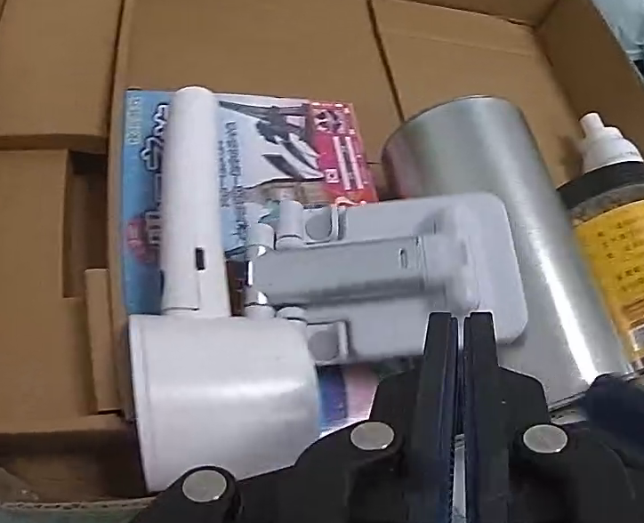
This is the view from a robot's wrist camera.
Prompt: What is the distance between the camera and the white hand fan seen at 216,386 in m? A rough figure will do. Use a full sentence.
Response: The camera's distance to the white hand fan seen at 216,386 comes out to 0.17 m.

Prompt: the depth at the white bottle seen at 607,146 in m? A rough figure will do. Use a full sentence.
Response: The distance between the lens and the white bottle seen at 607,146 is 0.39 m.

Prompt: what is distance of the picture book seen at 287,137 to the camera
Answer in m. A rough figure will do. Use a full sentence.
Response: The scene depth at the picture book seen at 287,137 is 0.31 m.

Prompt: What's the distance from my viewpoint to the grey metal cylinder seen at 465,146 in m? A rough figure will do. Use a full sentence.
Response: The distance between the lens and the grey metal cylinder seen at 465,146 is 0.27 m.

